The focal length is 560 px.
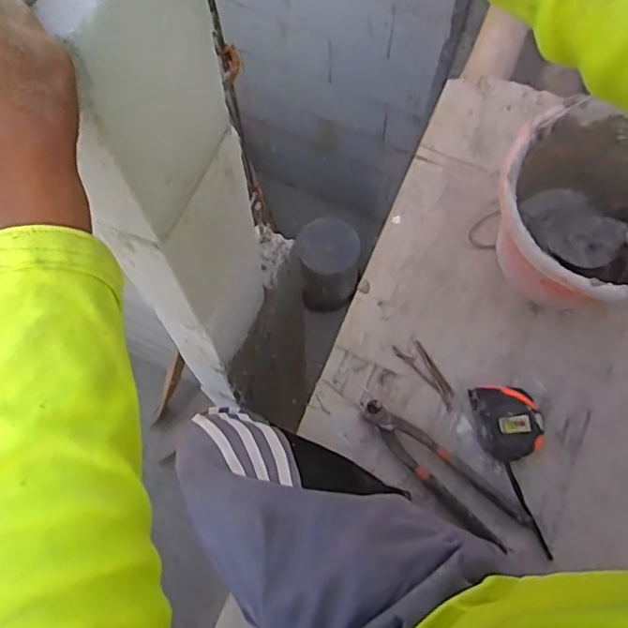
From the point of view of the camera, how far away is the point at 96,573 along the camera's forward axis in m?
0.209

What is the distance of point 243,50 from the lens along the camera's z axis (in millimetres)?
2129

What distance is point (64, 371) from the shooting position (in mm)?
225

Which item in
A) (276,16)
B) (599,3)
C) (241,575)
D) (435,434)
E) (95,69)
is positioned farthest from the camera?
(276,16)

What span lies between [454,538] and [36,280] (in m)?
0.455

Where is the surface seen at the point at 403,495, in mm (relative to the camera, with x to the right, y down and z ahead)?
(92, 186, 576)

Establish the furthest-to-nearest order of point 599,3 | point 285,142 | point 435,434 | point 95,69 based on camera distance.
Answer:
point 285,142, point 435,434, point 95,69, point 599,3

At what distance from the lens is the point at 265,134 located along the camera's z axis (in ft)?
8.664

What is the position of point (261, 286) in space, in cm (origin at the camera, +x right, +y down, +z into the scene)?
(-7.8, -4.2, 84.5)

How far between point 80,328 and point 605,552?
64.0cm

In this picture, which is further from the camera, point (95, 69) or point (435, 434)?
point (435, 434)

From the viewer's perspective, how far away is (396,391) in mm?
691

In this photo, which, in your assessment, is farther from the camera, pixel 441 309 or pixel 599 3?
pixel 441 309

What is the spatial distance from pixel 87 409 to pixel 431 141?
68.7 cm

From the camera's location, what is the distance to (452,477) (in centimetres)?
65.1

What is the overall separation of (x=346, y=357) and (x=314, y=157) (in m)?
2.066

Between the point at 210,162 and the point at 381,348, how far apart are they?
0.326 meters

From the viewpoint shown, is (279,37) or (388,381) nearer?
(388,381)

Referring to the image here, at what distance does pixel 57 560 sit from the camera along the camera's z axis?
0.666ft

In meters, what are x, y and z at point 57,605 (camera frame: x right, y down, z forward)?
(-0.090, 0.103, 0.198)

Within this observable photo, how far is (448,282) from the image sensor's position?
0.728 m

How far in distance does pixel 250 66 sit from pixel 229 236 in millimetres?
1897

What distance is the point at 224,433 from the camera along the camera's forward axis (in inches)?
24.01
